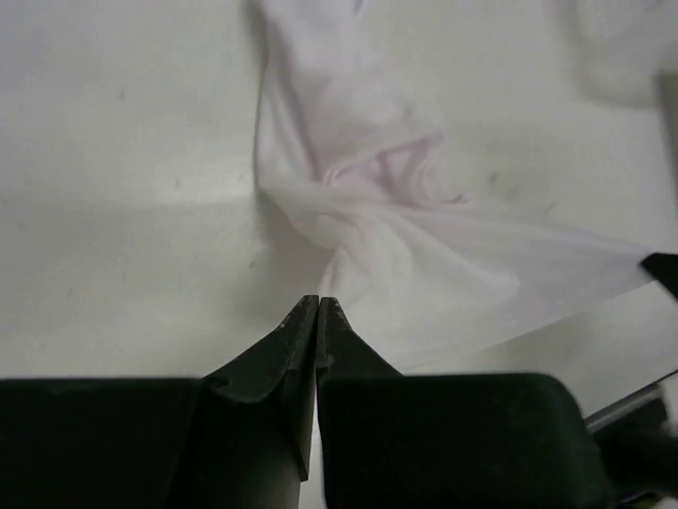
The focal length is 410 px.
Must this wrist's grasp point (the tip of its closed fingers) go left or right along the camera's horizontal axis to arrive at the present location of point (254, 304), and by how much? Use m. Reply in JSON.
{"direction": "left", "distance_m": 0.046}

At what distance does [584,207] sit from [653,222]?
13.8cm

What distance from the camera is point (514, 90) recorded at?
1.318ft

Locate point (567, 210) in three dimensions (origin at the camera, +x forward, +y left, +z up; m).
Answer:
(0.428, -0.247, 0.052)

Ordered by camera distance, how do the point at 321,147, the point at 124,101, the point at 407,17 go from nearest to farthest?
the point at 124,101, the point at 321,147, the point at 407,17

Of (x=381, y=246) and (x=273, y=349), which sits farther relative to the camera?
(x=381, y=246)

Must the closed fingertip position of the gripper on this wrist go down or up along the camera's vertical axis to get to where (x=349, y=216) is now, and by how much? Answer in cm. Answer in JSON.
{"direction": "up", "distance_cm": 4.7}

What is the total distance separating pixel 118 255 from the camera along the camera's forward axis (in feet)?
0.786

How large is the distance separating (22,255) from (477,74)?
38.1 centimetres

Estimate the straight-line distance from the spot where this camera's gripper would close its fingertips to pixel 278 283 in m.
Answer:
0.132

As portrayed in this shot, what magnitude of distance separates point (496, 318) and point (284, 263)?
178 mm

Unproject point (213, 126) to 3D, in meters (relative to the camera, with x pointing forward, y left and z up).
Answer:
(0.269, 0.077, 0.087)

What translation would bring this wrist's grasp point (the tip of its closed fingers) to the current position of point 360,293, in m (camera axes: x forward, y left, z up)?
(0.138, -0.025, -0.006)

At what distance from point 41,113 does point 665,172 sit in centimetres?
66.1

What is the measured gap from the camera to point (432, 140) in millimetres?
330

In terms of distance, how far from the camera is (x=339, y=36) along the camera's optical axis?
31.0 cm

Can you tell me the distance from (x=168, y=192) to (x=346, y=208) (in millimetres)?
117

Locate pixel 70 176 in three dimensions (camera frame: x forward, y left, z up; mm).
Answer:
(231, 147, 47)

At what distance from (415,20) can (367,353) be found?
350 mm

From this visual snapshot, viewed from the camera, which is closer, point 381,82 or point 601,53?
point 381,82

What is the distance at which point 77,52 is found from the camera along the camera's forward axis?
236mm

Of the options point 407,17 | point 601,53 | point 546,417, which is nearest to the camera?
point 546,417

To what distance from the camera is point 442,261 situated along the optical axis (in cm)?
30.7

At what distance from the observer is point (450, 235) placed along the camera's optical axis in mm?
318

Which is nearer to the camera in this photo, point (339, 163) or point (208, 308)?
point (208, 308)

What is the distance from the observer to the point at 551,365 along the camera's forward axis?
1.319 ft

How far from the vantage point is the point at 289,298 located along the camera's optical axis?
0.280 m
